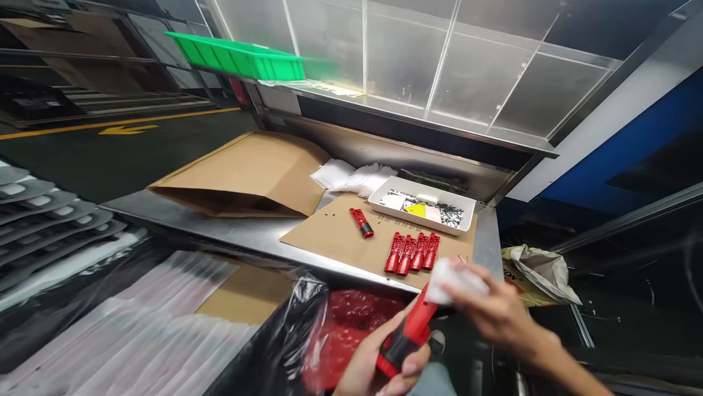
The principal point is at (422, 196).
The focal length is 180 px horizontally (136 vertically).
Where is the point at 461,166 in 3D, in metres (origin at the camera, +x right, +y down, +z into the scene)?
(0.185, -0.188, 0.859)

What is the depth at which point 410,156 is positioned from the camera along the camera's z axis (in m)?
0.817

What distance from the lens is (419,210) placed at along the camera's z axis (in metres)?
0.693

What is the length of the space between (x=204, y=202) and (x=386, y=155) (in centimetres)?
62.1

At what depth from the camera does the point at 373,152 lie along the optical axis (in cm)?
78.8

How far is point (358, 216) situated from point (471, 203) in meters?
0.462

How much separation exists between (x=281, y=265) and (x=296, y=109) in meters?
0.730

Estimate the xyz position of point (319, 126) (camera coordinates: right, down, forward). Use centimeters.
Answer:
(-43.0, -38.5, 74.3)

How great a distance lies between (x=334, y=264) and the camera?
505mm

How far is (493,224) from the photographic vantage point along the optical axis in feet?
2.481

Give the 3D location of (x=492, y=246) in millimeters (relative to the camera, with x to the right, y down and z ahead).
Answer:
(258, 247, 670)

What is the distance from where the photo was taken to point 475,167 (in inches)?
35.08

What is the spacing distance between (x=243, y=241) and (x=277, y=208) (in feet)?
0.465

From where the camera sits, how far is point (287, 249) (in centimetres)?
51.0

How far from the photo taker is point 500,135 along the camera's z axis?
0.649 m

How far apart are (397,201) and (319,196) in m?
0.284

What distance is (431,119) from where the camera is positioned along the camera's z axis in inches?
22.41
